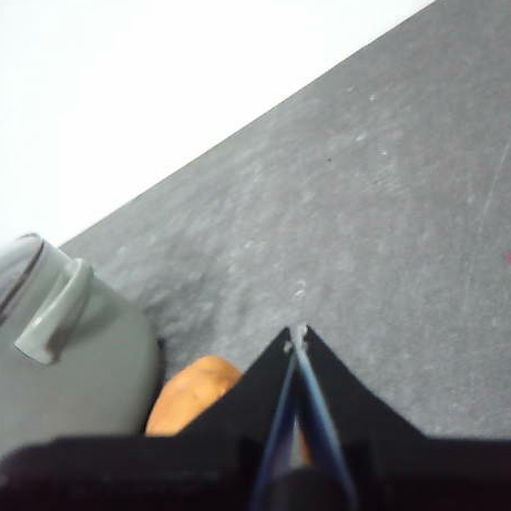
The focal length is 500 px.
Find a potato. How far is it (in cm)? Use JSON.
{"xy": [190, 392], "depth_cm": 25.5}
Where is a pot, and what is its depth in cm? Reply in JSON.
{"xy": [33, 388], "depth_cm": 30.2}
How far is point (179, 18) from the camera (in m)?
0.73
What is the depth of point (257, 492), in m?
0.07
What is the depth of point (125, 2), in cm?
72.5
